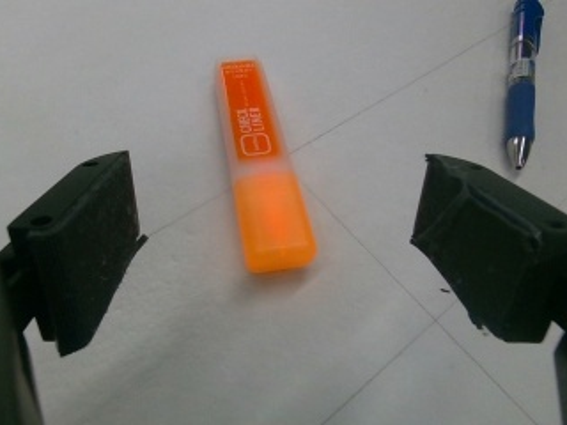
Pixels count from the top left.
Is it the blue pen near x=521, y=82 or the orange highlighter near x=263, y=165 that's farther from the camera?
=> The blue pen
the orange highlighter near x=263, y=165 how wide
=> 24 mm
